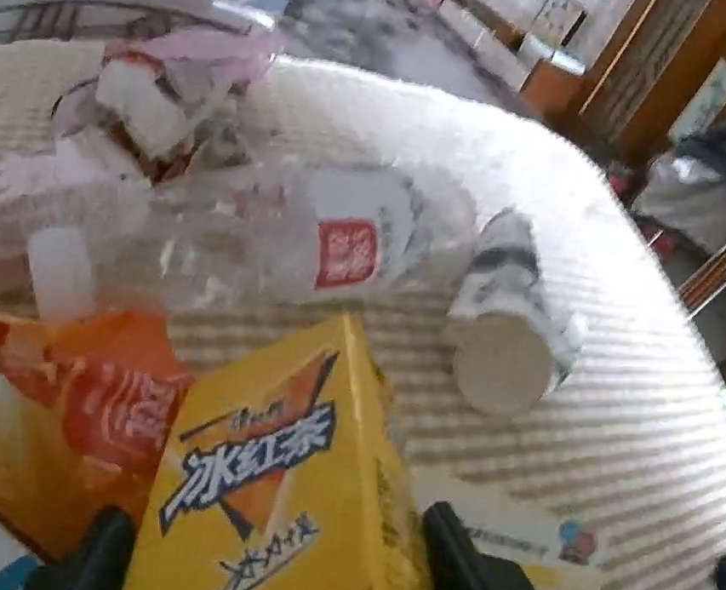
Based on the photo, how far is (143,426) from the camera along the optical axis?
123 mm

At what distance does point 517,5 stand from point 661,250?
6.106 feet

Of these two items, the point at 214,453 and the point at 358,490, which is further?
the point at 214,453

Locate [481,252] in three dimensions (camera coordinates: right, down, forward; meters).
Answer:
(0.053, -0.020, 0.230)

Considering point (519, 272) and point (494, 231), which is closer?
point (519, 272)

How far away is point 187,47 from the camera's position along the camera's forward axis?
0.826 feet

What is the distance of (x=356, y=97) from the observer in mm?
363

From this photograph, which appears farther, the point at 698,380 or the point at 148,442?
the point at 698,380

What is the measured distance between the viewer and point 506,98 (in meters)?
0.501

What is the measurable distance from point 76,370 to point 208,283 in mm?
55

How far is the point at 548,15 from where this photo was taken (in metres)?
2.651

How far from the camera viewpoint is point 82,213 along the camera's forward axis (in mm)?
160

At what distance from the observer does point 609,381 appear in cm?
27.5

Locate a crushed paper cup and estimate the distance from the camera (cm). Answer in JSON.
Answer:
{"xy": [512, 321], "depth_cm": 19.3}

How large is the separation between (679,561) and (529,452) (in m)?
0.118

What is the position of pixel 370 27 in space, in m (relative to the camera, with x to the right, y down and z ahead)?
(0.017, -0.278, 0.496)

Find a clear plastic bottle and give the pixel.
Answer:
(274, 244)

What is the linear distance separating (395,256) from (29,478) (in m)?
0.140

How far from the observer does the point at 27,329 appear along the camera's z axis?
0.125 meters
